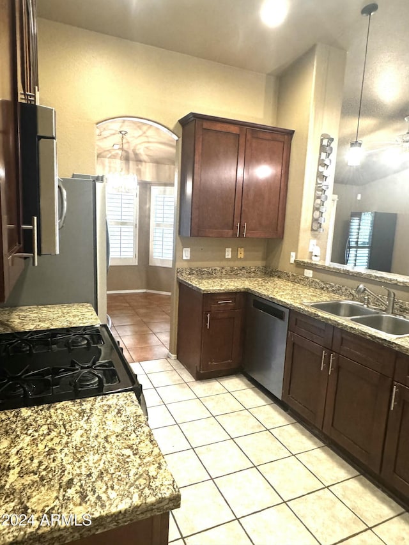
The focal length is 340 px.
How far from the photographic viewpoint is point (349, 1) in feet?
8.23

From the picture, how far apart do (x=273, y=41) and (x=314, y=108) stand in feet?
2.27

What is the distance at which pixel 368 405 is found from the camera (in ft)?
6.59

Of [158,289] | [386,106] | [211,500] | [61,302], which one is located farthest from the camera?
[158,289]

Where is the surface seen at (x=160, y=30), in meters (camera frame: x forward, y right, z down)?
(2.86, -0.38, -2.06)

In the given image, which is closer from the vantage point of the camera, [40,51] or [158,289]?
[40,51]

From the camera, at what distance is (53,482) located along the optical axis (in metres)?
0.76

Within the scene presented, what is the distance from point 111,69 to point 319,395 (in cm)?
318

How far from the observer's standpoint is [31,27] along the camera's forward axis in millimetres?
1426

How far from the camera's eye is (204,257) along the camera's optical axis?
11.7 ft

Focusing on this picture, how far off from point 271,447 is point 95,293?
1.62 metres

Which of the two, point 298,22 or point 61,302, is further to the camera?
point 298,22

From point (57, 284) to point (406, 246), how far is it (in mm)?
6209

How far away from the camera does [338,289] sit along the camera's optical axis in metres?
2.92

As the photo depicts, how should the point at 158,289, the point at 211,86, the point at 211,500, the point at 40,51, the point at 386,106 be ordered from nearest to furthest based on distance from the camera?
the point at 211,500
the point at 40,51
the point at 211,86
the point at 386,106
the point at 158,289

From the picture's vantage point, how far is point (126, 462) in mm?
836

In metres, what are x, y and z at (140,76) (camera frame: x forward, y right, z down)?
(3.07, -0.59, -1.79)

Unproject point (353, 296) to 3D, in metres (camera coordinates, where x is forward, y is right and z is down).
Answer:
(2.77, 1.23, 0.20)

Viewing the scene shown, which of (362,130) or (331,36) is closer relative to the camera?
(331,36)

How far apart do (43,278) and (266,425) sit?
1.93 metres

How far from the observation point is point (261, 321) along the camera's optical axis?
118 inches

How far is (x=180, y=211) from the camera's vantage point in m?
3.41

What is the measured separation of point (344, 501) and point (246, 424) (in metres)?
0.83
